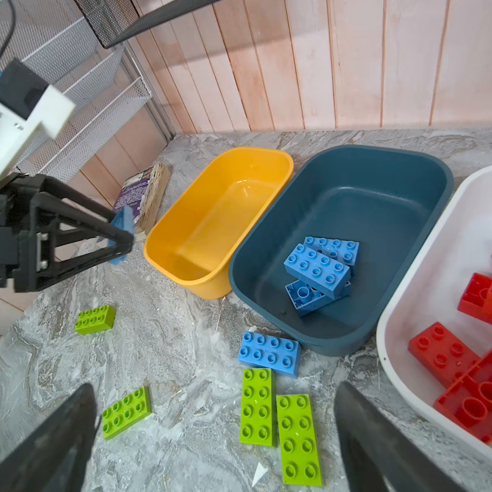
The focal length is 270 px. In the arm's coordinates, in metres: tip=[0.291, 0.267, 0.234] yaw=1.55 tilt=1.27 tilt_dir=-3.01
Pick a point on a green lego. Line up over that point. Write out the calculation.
Green lego: at (294, 408)
Where the gripper would land: (313, 469)
Gap right in the image ≈ -0.008 m
Gap up in the image ≈ 0.042 m
Image right, in the arm's axes = (cos(yaw), sin(yaw)) = (cos(1.55), sin(1.55)) = (0.021, 1.000)
Image up, in the arm's axes = (-sin(yaw), cos(yaw)) = (-1.000, 0.021)
Move = gap right × image right + gap up × image up = -0.008 × (0.021, 1.000) + 0.042 × (-1.000, 0.021) = (-0.042, -0.007) m
New position = tip + move = (0.291, 0.267) + (-0.042, -0.007) = (0.249, 0.260) m
Length of the move = √((-0.042)² + (-0.007)²) = 0.043 m
Already lined up (within 0.02 m)? 0.043 ≥ 0.02, so no
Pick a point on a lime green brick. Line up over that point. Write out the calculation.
Lime green brick: at (258, 433)
Where the gripper would land: (313, 469)
Gap right in the image ≈ -0.044 m
Gap up in the image ≈ 0.027 m
Image right, in the arm's axes = (cos(yaw), sin(yaw)) = (cos(1.55), sin(1.55)) = (0.021, 1.000)
Image up, in the arm's axes = (-sin(yaw), cos(yaw)) = (-1.000, 0.021)
Move = gap right × image right + gap up × image up = -0.044 × (0.021, 1.000) + 0.027 × (-1.000, 0.021) = (-0.028, -0.043) m
New position = tip + move = (0.291, 0.267) + (-0.028, -0.043) = (0.263, 0.224) m
Length of the move = √((-0.028)² + (-0.043)²) = 0.051 m
Already lined up (within 0.02 m)? 0.051 ≥ 0.02, so no
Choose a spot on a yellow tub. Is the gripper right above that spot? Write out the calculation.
Yellow tub: at (193, 241)
Where the gripper would land: (313, 469)
Gap right in the image ≈ -0.132 m
Gap up in the image ≈ 0.303 m
Image right, in the arm's axes = (cos(yaw), sin(yaw)) = (cos(1.55), sin(1.55)) = (0.021, 1.000)
Image up, in the arm's axes = (-sin(yaw), cos(yaw)) = (-1.000, 0.021)
Move = gap right × image right + gap up × image up = -0.132 × (0.021, 1.000) + 0.303 × (-1.000, 0.021) = (-0.306, -0.126) m
New position = tip + move = (0.291, 0.267) + (-0.306, -0.126) = (-0.015, 0.141) m
Length of the move = √((-0.306)² + (-0.126)²) = 0.331 m
Lined up (within 0.02 m)? 0.331 ≥ 0.02, so no
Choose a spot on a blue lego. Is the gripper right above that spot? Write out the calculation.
Blue lego: at (272, 352)
Where the gripper would land: (313, 469)
Gap right in the image ≈ -0.021 m
Gap up in the image ≈ 0.095 m
Image right, in the arm's axes = (cos(yaw), sin(yaw)) = (cos(1.55), sin(1.55)) = (0.021, 1.000)
Image up, in the arm's axes = (-sin(yaw), cos(yaw)) = (-1.000, 0.021)
Move = gap right × image right + gap up × image up = -0.021 × (0.021, 1.000) + 0.095 × (-1.000, 0.021) = (-0.095, -0.019) m
New position = tip + move = (0.291, 0.267) + (-0.095, -0.019) = (0.196, 0.248) m
Length of the move = √((-0.095)² + (-0.019)²) = 0.097 m
Lined up (within 0.02 m)? 0.097 ≥ 0.02, so no
